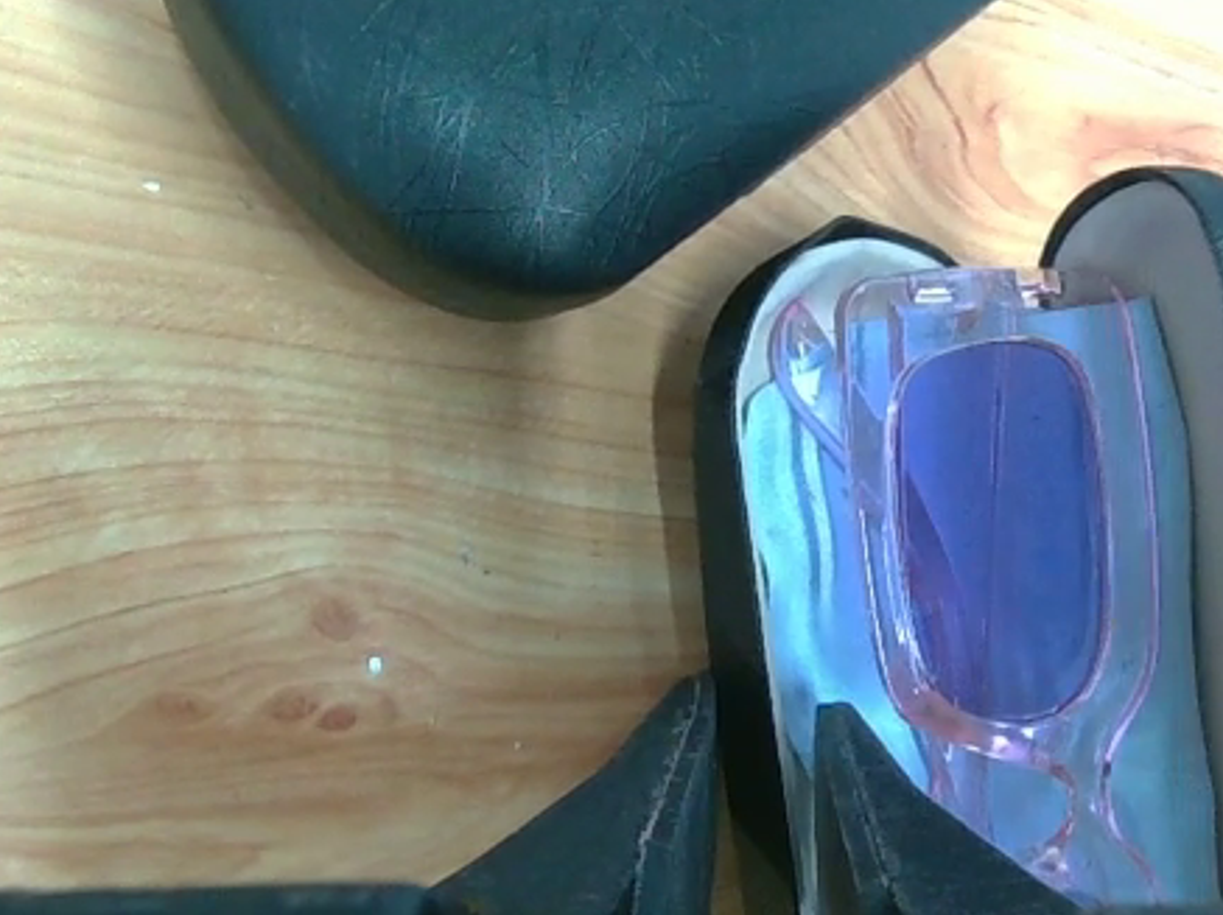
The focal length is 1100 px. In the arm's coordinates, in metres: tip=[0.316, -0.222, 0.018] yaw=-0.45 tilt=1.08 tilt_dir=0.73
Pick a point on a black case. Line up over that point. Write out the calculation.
Black case: pixel (507, 96)
Where the gripper would land: (728, 716)
Offset right in the picture: about -0.050 m
Offset up in the picture: about 0.062 m
Picture right, in the arm's axes = (cos(yaw), sin(yaw)) = (cos(-0.45), sin(-0.45)) = (0.900, -0.435)
Picture up, in the arm's axes = (-sin(yaw), cos(yaw)) = (0.435, 0.900)
Move = offset right * picture right + offset up * picture up = -0.050 * (0.900, -0.435) + 0.062 * (0.435, 0.900) = (-0.018, 0.078) m
Target = tip + move = (0.316, -0.222) + (-0.018, 0.078) = (0.298, -0.144) m
Length of the move = sqrt((-0.018)^2 + 0.078^2) = 0.080 m
Lined up before moving (within 0.02 m)? 0.080 >= 0.02, so no
